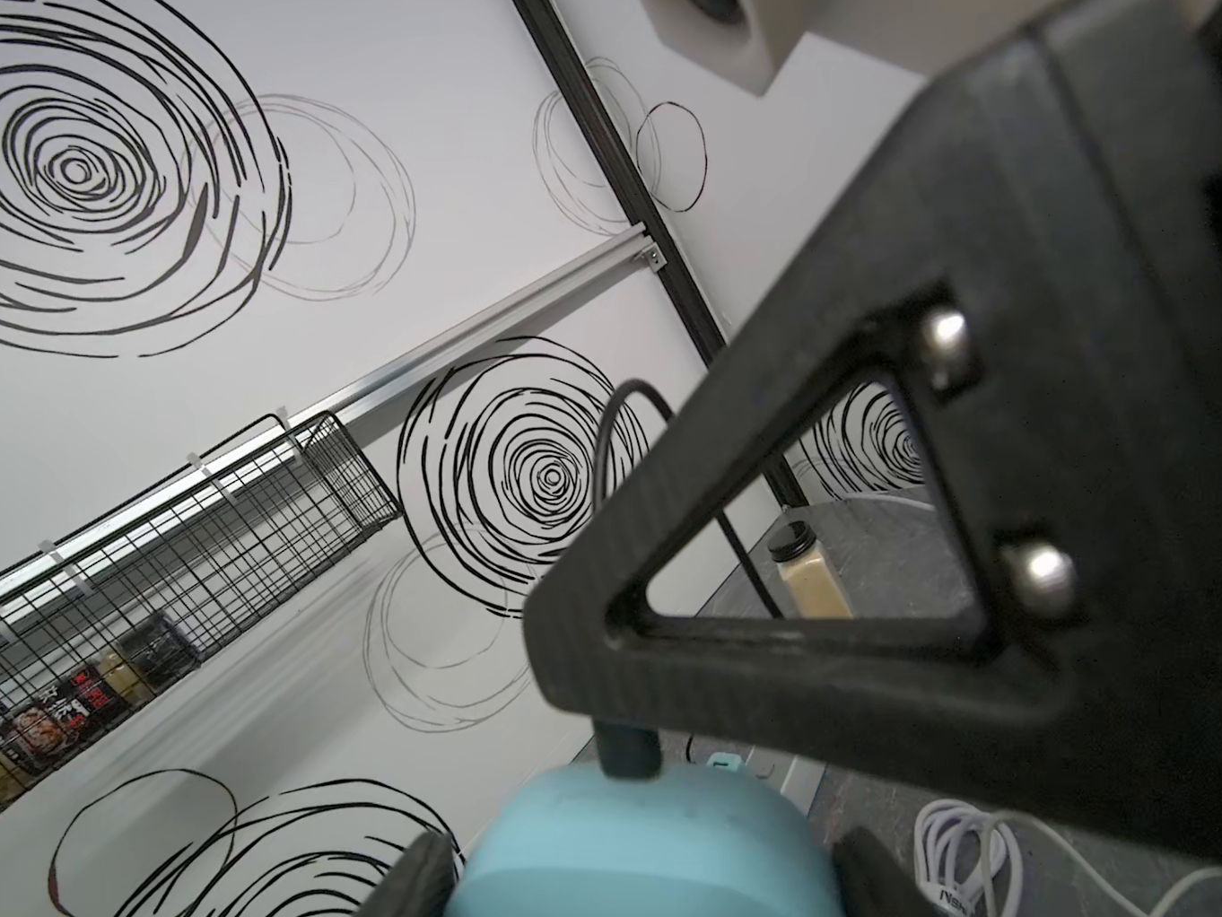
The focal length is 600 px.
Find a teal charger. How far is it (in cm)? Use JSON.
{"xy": [648, 903], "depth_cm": 7.4}
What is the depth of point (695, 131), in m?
0.730
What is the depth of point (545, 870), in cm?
7.6
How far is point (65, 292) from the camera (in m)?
0.493
